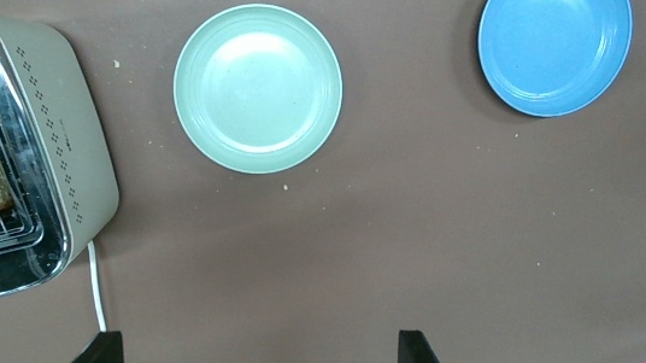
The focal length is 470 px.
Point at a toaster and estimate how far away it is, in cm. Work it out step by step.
Location: (18, 68)
Edge pixels: (10, 18), (10, 292)
Span in pixels = 292 − 18 = 274 px
True span ≈ 24.5 cm
Distance from the camera = focal length × true span / span in pixels = 470 × 24.5 / 274 = 42.0 cm
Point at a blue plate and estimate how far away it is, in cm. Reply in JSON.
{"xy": [555, 33], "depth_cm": 58.4}
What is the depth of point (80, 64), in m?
0.549
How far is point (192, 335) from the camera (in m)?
0.634
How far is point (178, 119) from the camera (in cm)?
57.3
